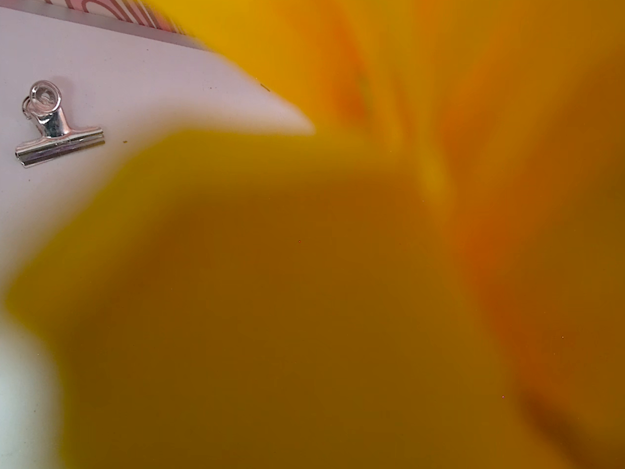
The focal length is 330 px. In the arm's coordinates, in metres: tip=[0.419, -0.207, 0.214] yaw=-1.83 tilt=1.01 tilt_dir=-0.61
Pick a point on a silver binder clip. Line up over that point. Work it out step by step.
Silver binder clip: pixel (58, 130)
Where the gripper would land: (158, 404)
Gap right in the picture ≈ -0.115 m
Gap up in the picture ≈ 0.194 m
Picture right, in the arm's axes = (cos(yaw), sin(yaw)) = (cos(-1.83), sin(-1.83)) = (-0.256, -0.967)
Picture up, in the arm's axes = (-sin(yaw), cos(yaw)) = (0.967, -0.256)
Move = gap right × picture right + gap up × picture up = -0.115 × (-0.256, -0.967) + 0.194 × (0.967, -0.256) = (0.217, 0.062) m
Target = tip + move = (0.419, -0.207) + (0.217, 0.062) = (0.636, -0.145) m
Distance to move = √(0.217² + 0.062²) = 0.226 m
Lined up before moving (within 0.02 m)? 0.226 ≥ 0.02, so no
